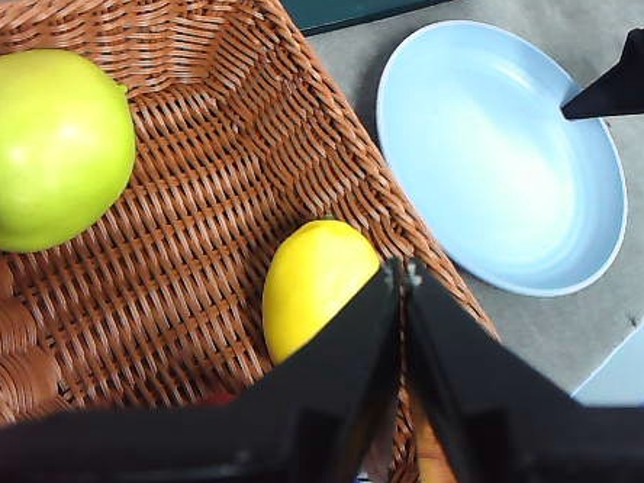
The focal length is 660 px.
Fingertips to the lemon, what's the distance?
It's 6.3in.
